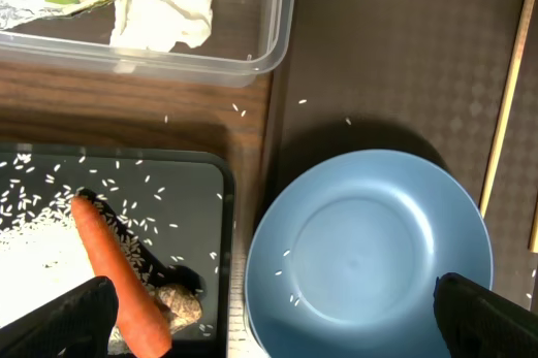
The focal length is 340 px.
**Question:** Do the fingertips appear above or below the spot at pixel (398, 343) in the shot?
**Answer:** Above.

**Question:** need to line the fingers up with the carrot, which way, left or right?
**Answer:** Left.

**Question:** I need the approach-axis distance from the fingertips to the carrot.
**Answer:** 9.9 cm.

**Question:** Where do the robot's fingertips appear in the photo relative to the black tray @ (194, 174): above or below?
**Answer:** Below.

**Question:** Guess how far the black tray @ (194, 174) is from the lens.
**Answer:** 28.6 cm.

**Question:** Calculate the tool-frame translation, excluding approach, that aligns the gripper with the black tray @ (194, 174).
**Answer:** Left by 6.9 cm and down by 5.4 cm.

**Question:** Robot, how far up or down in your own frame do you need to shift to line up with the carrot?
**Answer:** Down by 13.1 cm.

